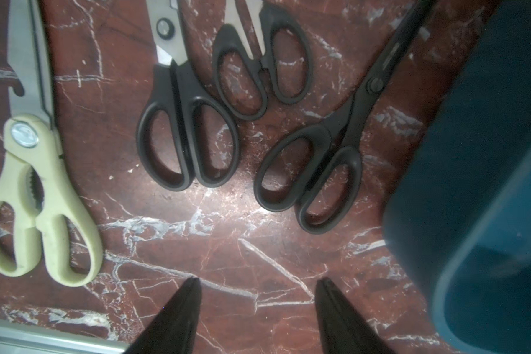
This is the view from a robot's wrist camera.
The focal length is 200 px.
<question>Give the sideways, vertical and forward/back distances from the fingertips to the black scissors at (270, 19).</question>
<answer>Right by 0.7 cm, up by 11.1 cm, forward by 7.5 cm</answer>
